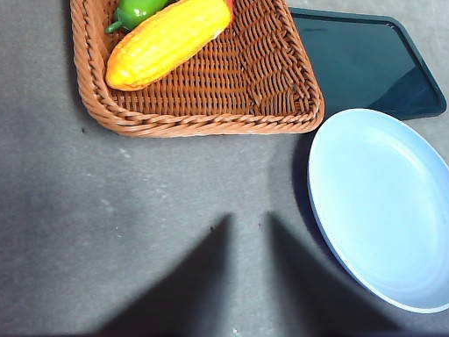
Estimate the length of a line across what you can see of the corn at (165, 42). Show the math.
Real size ≈ 4.3 cm
Edge pixels: (149, 17), (180, 63)
Size in pixels = √((180 - 149)² + (63 - 17)²) = 55 px
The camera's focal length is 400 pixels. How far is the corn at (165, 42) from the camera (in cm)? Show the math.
Depth = focal length × real size / size in pixels = 400 × 4.3 / 55 = 31.3 cm
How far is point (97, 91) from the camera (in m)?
0.26
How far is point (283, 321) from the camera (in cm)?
9.1
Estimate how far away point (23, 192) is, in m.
0.27
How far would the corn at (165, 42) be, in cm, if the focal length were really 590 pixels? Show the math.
Depth = focal length × real size / size in pixels = 590 × 4.3 / 55 = 46.1 cm
